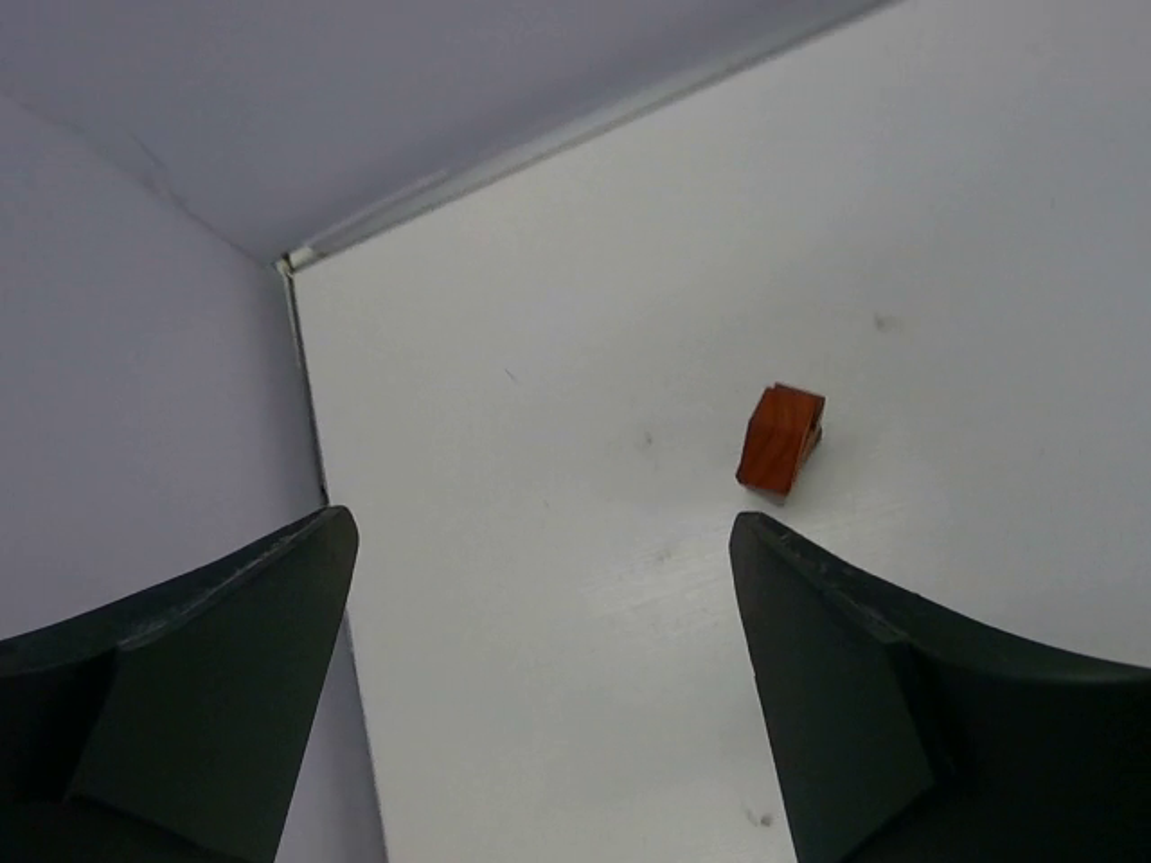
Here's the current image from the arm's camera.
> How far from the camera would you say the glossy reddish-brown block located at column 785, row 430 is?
40 centimetres
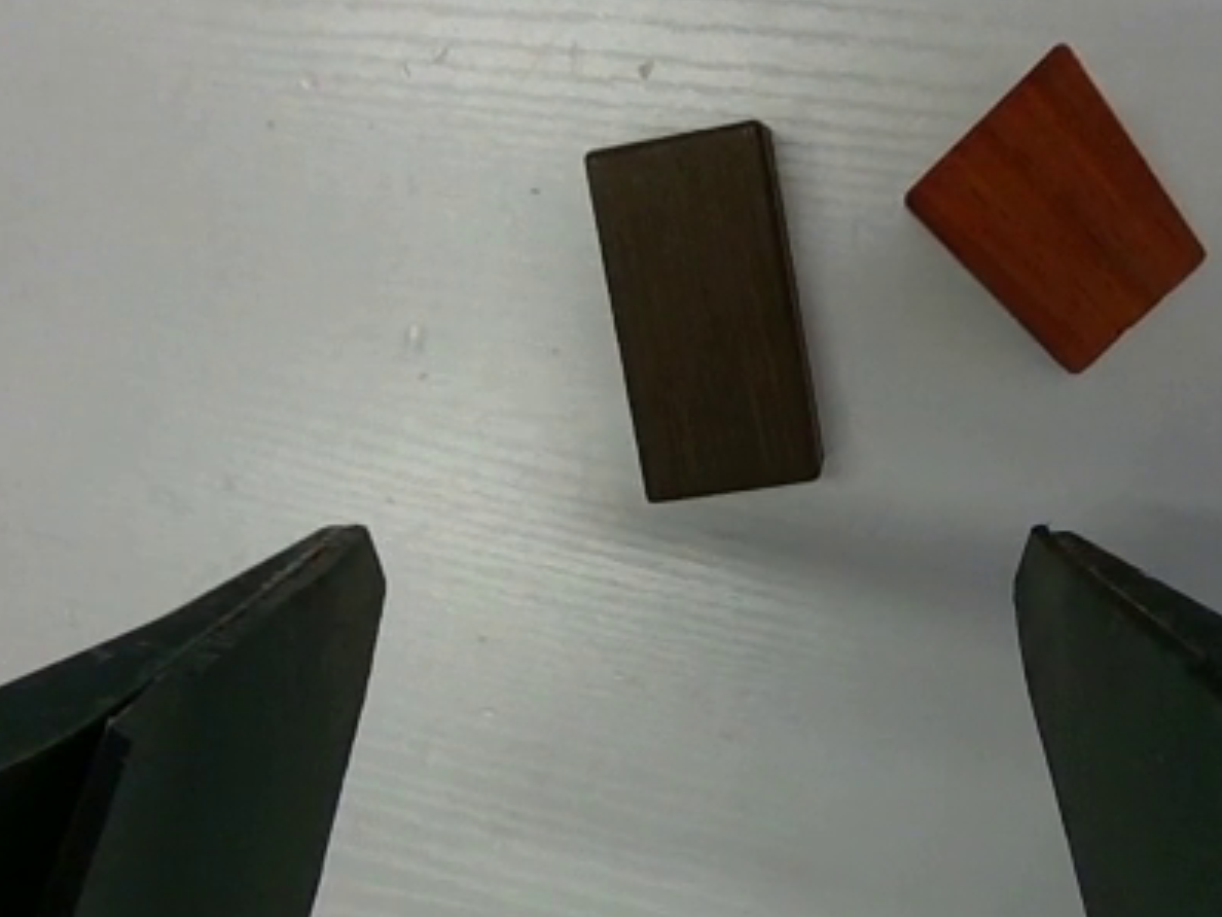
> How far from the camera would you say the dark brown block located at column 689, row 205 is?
19 centimetres
